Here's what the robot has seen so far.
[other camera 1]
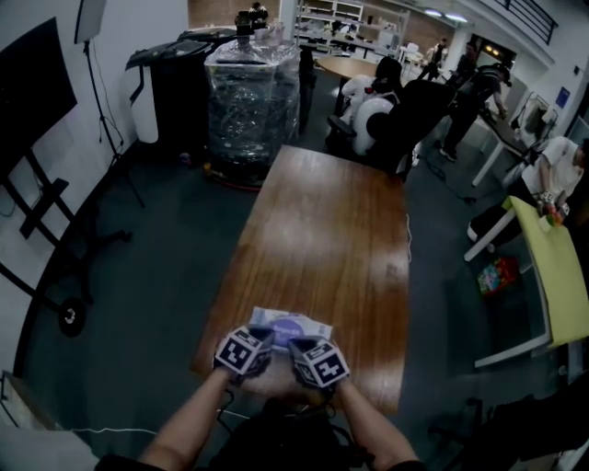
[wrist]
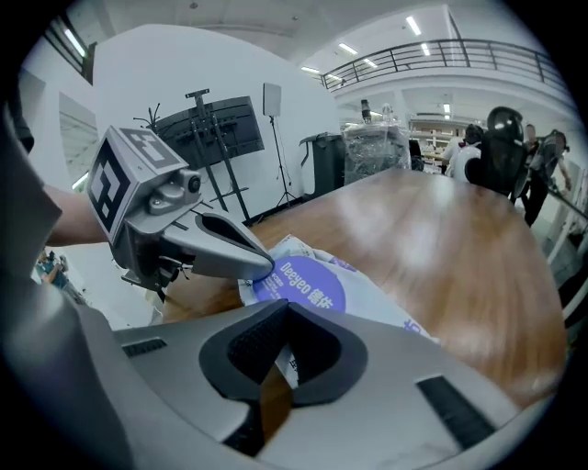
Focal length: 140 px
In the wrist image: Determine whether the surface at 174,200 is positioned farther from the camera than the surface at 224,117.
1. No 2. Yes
1
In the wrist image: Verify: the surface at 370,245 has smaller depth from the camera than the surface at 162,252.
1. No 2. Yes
1
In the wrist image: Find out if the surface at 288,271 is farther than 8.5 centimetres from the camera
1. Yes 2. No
1
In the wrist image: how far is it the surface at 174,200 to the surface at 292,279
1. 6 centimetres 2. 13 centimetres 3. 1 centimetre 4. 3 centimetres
2
